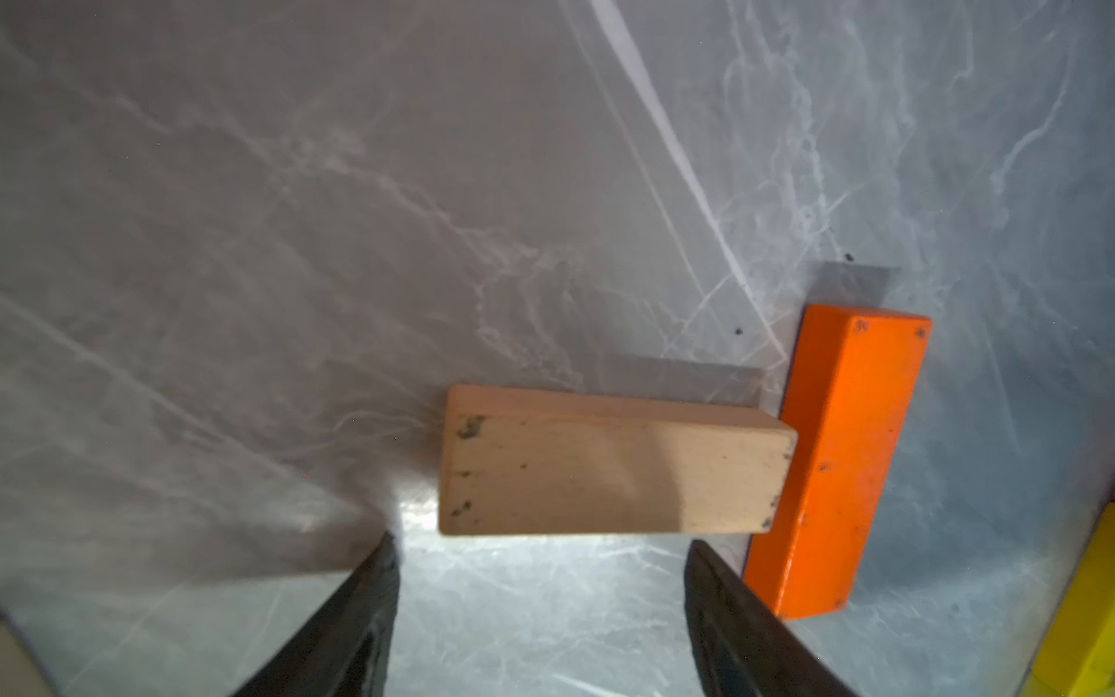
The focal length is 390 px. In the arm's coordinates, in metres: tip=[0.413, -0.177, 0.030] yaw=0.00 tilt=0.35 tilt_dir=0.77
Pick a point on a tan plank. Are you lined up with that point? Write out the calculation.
Tan plank: pixel (608, 477)
Going straight down, the gripper lands at: (534, 529)
Gap right in the picture ~ 0.014 m
Gap up in the picture ~ 0.021 m
Picture right, in the arm's axes = (cos(yaw), sin(yaw)) = (cos(0.00), sin(0.00)) = (1.000, 0.000)
Picture up, in the arm's axes = (-sin(yaw), cos(yaw)) = (0.000, 1.000)
Move = gap right * picture right + gap up * picture up = 0.014 * (1.000, 0.000) + 0.021 * (0.000, 1.000) = (0.014, 0.021) m
New position = tip + move = (0.413, -0.177) + (0.014, 0.021) = (0.427, -0.156) m
Distance to move = sqrt(0.014**2 + 0.021**2) = 0.025 m
Lined up (within 0.02 m)? 0.025 >= 0.02, so no
